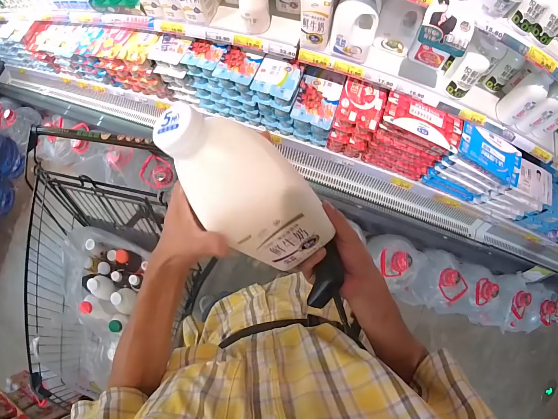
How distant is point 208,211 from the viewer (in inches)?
10.46

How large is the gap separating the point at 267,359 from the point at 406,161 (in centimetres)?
84.6

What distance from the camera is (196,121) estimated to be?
223 mm

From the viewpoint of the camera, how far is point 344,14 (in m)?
0.64

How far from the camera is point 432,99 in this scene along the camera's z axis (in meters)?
0.79

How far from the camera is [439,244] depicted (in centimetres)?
122.2

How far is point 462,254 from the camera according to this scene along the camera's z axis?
3.878 feet

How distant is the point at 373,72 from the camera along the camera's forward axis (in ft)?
2.61

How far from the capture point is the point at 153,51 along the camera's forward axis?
34.43 inches

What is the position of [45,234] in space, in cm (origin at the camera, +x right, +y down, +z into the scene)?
(-66.6, 8.8, 72.3)

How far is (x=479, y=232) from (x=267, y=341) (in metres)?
1.18

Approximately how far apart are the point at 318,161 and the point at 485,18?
80.8 centimetres

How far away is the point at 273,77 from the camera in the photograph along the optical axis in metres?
0.85

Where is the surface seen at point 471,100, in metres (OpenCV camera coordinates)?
(0.575, -0.301, 0.760)

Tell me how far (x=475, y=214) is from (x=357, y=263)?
1.03 meters

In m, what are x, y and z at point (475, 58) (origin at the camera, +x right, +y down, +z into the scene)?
(0.496, -0.351, 0.597)

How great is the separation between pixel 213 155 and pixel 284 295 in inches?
14.21
